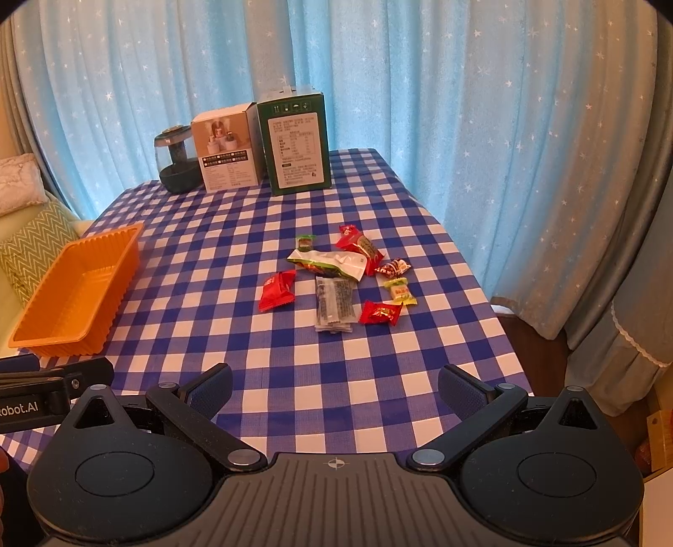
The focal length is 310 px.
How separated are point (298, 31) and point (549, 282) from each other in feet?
4.179

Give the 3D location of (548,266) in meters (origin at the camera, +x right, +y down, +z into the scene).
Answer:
(0.853, -0.100, 1.053)

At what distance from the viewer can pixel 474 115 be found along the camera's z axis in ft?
2.371

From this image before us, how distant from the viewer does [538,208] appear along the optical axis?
0.916 metres

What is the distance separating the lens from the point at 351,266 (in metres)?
0.424

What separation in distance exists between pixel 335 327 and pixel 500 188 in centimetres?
78.6

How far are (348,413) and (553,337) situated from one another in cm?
129.3

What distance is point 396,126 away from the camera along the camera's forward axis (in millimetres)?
826

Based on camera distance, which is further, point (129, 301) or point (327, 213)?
point (327, 213)

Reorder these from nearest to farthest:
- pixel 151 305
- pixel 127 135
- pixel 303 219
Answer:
pixel 151 305 < pixel 303 219 < pixel 127 135

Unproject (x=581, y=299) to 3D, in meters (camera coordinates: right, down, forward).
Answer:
(1.035, 0.037, 1.034)

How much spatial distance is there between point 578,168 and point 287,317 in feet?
3.456

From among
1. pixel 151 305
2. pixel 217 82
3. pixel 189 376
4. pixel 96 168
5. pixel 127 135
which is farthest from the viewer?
pixel 96 168

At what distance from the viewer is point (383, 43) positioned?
24.27 inches

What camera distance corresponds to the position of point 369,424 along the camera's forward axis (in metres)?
0.283

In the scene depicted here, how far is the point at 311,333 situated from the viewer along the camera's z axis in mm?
371

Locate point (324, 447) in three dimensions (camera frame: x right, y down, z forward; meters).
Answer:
(-0.011, 0.146, 0.269)

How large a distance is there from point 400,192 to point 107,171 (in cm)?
125.4

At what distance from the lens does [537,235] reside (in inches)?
39.63

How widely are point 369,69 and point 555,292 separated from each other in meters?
1.081

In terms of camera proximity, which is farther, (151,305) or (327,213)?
(327,213)

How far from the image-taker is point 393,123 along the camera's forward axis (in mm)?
816

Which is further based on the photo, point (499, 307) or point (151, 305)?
point (499, 307)
